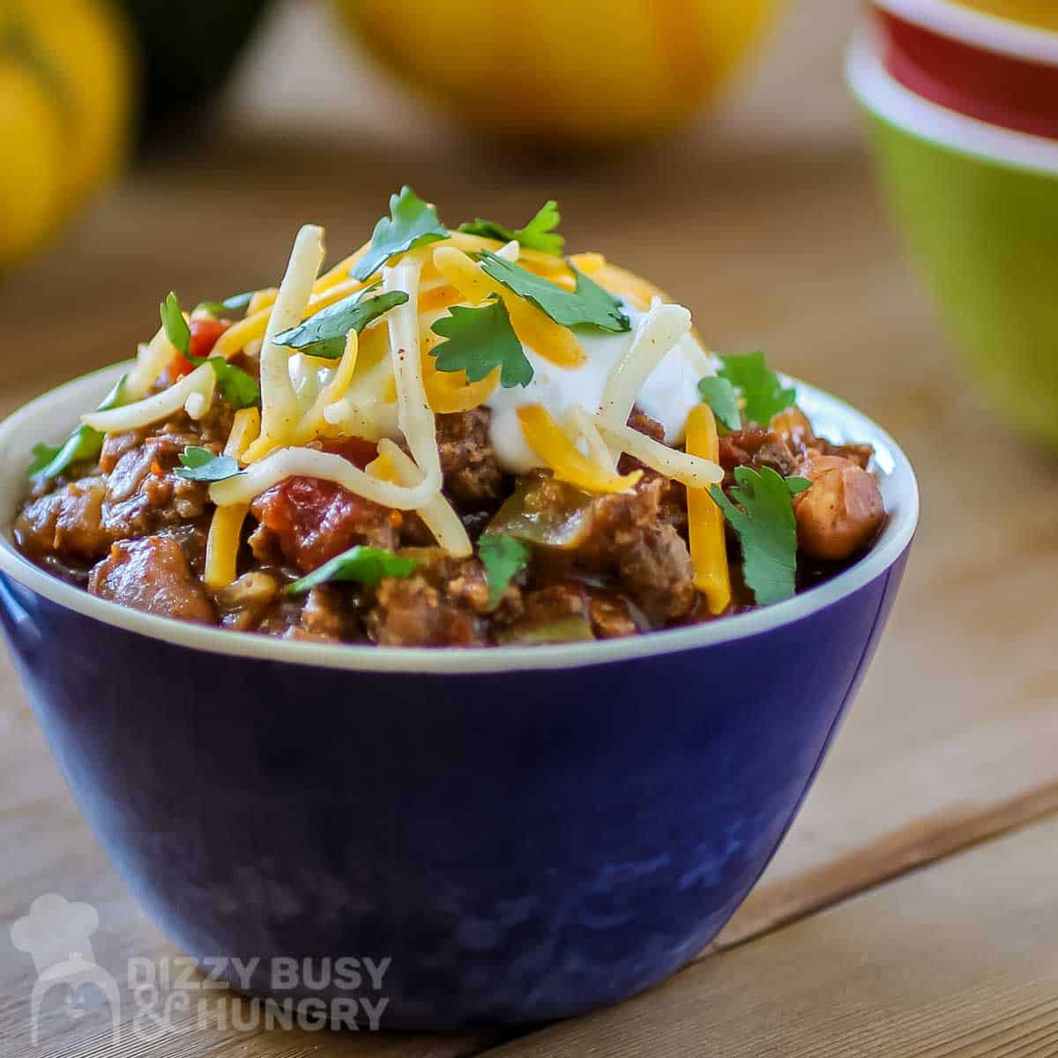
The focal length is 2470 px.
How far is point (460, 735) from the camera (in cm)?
27.9
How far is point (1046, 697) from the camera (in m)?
0.40
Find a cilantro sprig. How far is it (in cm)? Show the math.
Position in the image: (560, 298)
Edges: (480, 263), (630, 324)
Size in the image = sqrt((630 - 480)**2 + (324 - 263)**2) = 162 px
Physical size ~ 2.1 cm
Distance = focal length * physical size / size in the image = 2470 * 2.1 / 162 = 32.0 cm
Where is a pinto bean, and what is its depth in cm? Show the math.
Position in the image: (837, 508)
Edges: (835, 561), (839, 456)
Size in the image = sqrt((839 - 835)**2 + (561 - 456)**2) = 105 px
Physical size ~ 1.3 cm
Distance = focal length * physical size / size in the image = 2470 * 1.3 / 105 = 30.6 cm
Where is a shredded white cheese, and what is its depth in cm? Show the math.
Position in the image: (324, 472)
Edges: (216, 482), (435, 487)
Size in the image = sqrt((435 - 216)**2 + (487 - 482)**2) = 219 px
Physical size ~ 2.6 cm
Distance = focal length * physical size / size in the image = 2470 * 2.6 / 219 = 29.3 cm
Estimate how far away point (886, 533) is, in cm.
31.2
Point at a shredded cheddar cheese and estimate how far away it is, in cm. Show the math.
Position in the image: (705, 517)
Edges: (699, 404), (714, 615)
Size in the image = sqrt((714 - 699)**2 + (615 - 404)**2) = 212 px
Physical size ~ 2.6 cm
Distance = focal length * physical size / size in the image = 2470 * 2.6 / 212 = 30.3 cm
